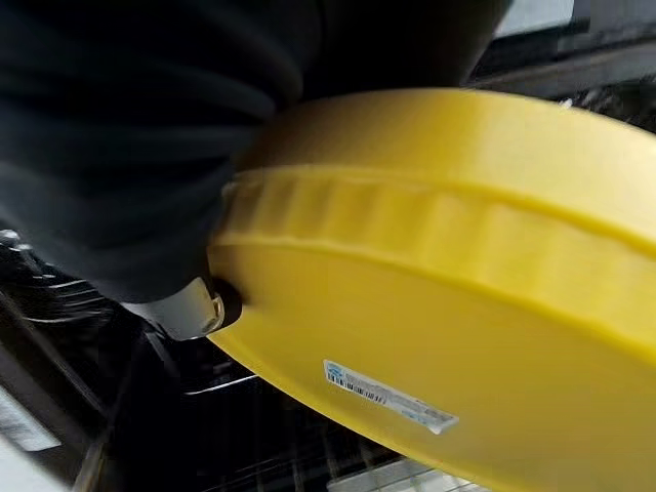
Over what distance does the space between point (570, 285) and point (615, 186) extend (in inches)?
0.67

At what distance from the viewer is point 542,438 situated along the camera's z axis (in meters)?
0.130

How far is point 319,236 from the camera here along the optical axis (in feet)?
0.204

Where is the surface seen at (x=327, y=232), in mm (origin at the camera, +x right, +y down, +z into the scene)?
(3, -6, 61)

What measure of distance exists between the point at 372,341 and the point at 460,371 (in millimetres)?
33

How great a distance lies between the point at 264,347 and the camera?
17.0 cm

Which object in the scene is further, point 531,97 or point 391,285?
point 531,97

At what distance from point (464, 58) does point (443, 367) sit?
99mm

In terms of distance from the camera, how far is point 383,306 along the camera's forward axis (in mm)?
104

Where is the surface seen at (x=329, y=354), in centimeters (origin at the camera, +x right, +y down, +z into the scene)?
(0.8, 4.3, 15.2)

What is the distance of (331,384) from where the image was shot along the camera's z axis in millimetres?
180

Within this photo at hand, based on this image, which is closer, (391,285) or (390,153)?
(390,153)

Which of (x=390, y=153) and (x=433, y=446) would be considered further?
(x=433, y=446)

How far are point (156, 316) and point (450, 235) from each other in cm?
7.5

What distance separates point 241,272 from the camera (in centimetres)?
11.2

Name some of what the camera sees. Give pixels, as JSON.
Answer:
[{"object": "yellow dish", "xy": [440, 277]}]

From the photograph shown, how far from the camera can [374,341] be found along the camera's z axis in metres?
0.127

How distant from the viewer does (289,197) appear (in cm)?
6.7
